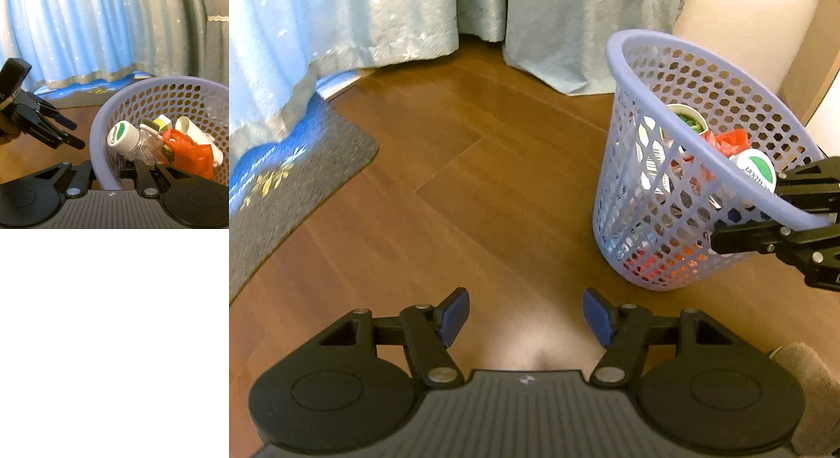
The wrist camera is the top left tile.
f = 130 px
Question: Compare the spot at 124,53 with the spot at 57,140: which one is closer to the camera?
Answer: Closer: the spot at 57,140

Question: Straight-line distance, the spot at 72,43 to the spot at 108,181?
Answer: About 76.0 cm, straight-line.

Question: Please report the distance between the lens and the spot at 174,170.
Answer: The depth is 8.7 cm.

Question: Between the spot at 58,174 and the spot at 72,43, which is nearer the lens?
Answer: Looks like the spot at 58,174.

